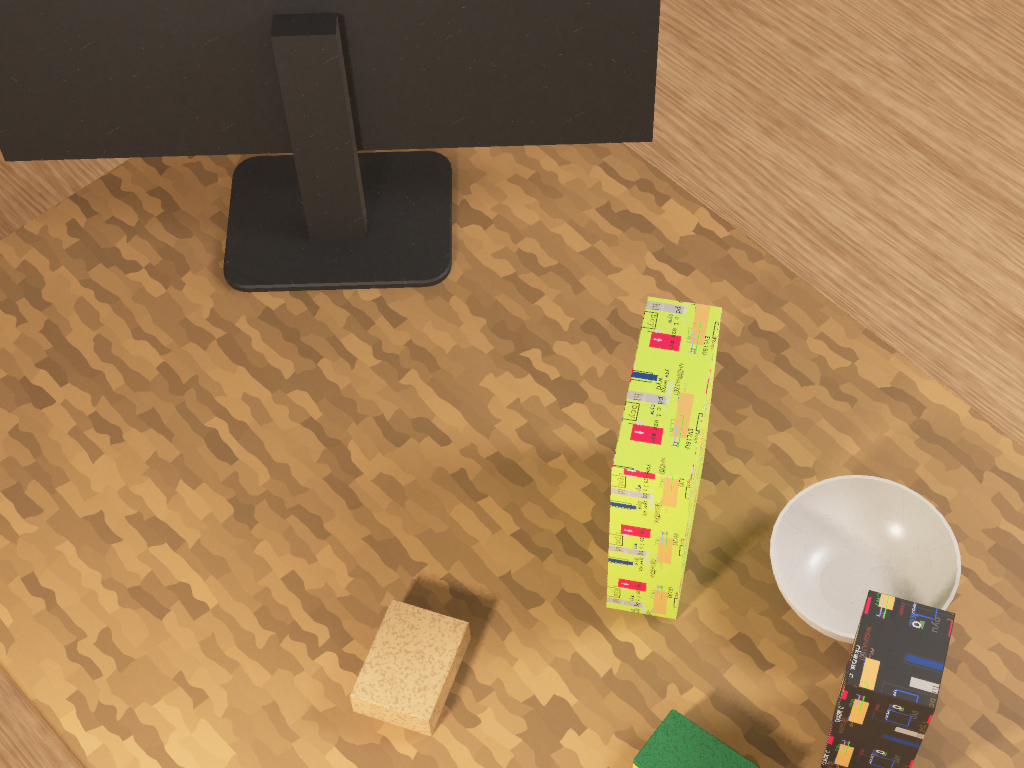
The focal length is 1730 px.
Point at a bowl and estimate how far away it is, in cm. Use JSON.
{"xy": [861, 551], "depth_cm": 147.8}
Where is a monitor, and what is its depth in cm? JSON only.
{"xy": [325, 109], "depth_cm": 153.5}
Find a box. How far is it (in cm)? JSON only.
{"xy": [660, 456], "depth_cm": 128.1}
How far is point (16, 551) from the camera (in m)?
1.50
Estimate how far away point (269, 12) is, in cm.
147.5
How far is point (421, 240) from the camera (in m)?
1.68
